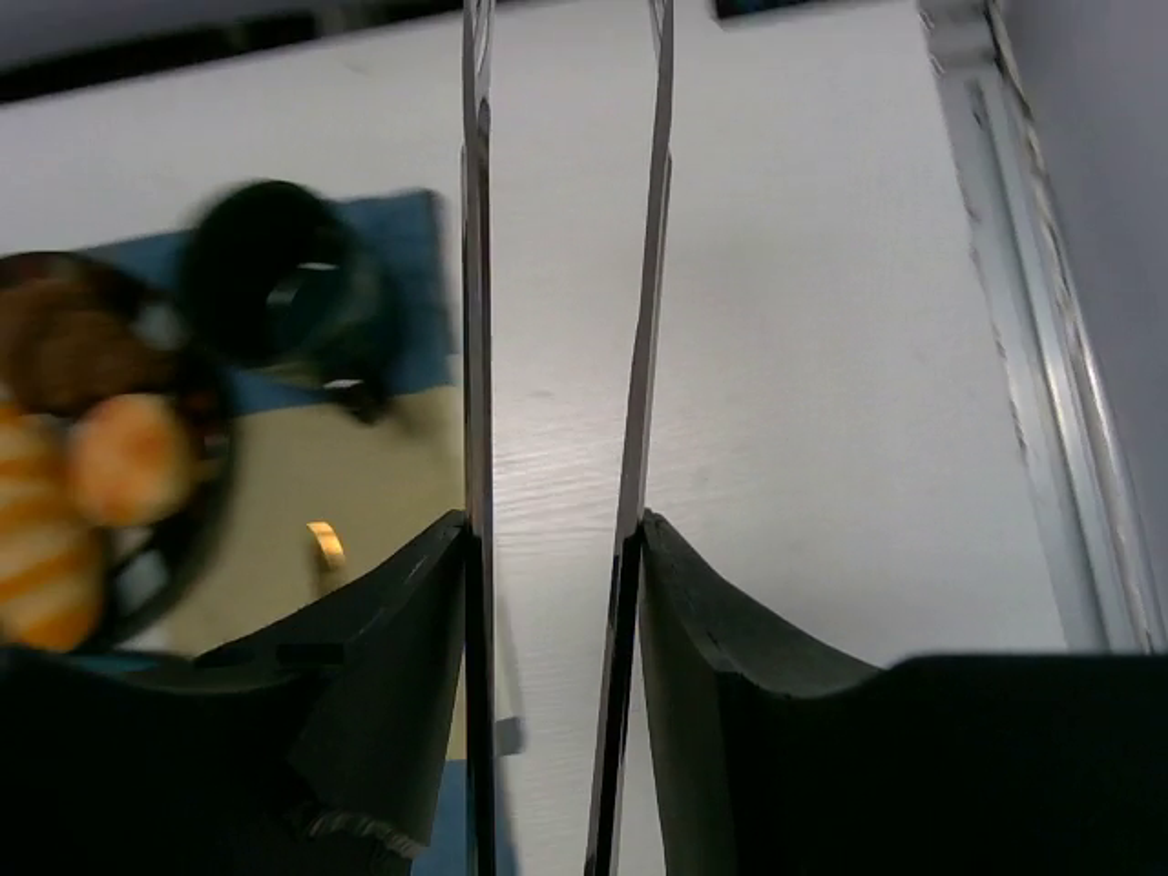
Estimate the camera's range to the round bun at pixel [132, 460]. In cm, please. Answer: Looks like 35.1 cm.
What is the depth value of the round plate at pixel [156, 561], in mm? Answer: Roughly 377 mm.
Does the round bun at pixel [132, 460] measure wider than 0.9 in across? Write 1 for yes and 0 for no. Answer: 1
